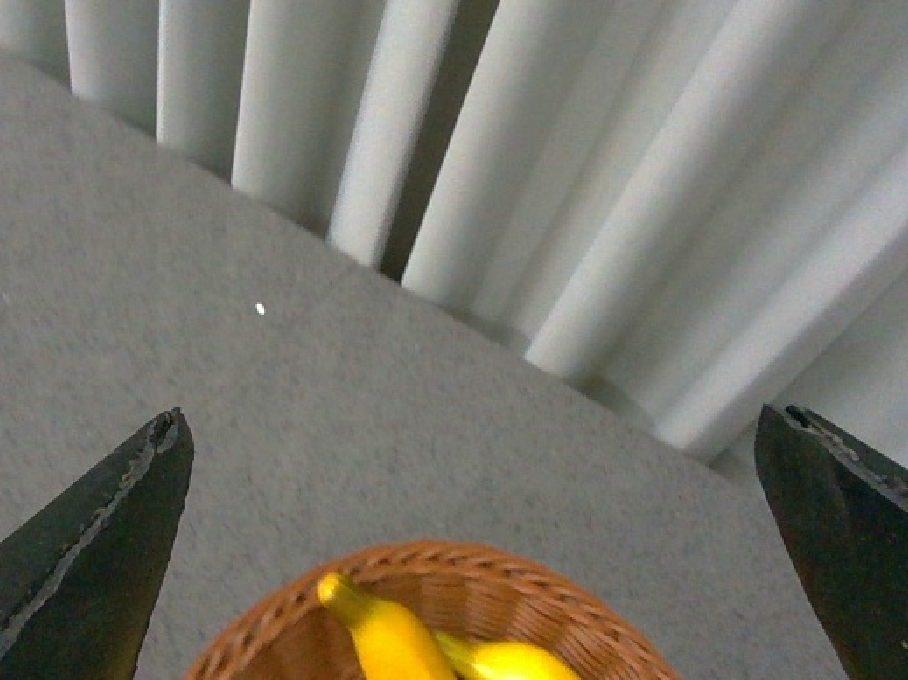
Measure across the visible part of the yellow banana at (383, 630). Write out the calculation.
Physical size ≈ 2.8 cm
Opposite edges: (356, 647), (411, 613)
Apparent size = √((411 − 356)² + (647 − 613)²) = 65 px
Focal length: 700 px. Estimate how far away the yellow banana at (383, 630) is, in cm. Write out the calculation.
Depth = focal length × physical size ÷ apparent size = 700 × 2.8 ÷ 65 = 30.2 cm
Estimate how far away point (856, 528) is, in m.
0.081
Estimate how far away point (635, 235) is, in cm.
44.8
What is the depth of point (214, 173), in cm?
63.3
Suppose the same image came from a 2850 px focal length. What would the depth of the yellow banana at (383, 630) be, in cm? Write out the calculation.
Depth = focal length × physical size ÷ apparent size = 2850 × 2.8 ÷ 65 = 122.8 cm
